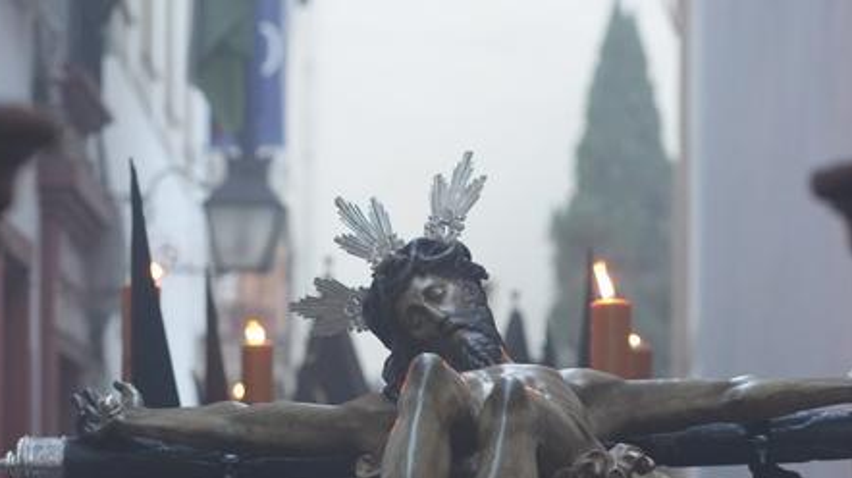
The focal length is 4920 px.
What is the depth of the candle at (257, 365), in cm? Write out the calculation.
Edge pixels: (256, 318), (258, 402)
Physical size ~ 16.5 cm
Size in the image = sqrt((258 - 256)**2 + (402 - 318)**2) = 84 px
Distance = focal length * physical size / size in the image = 4920 * 16.5 / 84 = 966.4 cm
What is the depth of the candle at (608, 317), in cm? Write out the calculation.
Edge pixels: (605, 261), (605, 372)
Physical size ~ 21.5 cm
Size in the image = 372 - 261 = 111 px
Distance = focal length * physical size / size in the image = 4920 * 21.5 / 111 = 953.0 cm
